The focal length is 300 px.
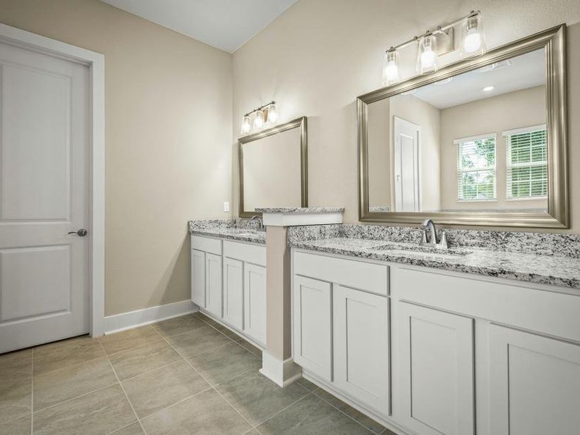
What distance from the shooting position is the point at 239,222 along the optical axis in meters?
3.33

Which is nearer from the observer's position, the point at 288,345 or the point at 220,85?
the point at 288,345

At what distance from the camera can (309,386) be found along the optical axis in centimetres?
185

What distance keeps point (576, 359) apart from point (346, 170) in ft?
5.29

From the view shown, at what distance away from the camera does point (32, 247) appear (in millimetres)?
2362

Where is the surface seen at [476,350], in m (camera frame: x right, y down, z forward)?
(0.68, 0.48, 1.10)

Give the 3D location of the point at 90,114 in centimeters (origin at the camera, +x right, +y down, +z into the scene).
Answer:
(-171, -89, 257)

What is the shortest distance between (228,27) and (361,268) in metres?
2.77

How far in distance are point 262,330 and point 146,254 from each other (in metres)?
1.47

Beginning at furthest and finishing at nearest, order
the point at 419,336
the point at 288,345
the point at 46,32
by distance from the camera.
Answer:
the point at 46,32
the point at 288,345
the point at 419,336

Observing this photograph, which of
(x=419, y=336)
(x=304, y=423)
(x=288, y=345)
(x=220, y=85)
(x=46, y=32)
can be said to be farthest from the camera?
(x=220, y=85)

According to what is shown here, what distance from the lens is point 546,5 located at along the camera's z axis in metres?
1.39

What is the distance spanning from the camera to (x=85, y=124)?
8.49ft

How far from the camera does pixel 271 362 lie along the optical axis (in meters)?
1.94

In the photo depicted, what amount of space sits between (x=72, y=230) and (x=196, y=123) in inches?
60.9

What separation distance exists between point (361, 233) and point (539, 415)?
1281 millimetres

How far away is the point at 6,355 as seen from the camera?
88.1 inches

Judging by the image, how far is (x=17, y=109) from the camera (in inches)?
90.2

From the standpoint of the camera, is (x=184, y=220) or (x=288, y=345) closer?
(x=288, y=345)

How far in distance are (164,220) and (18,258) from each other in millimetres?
1116

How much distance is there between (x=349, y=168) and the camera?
2223 millimetres

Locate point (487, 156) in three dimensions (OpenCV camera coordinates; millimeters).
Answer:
(1033, -317, 1582)
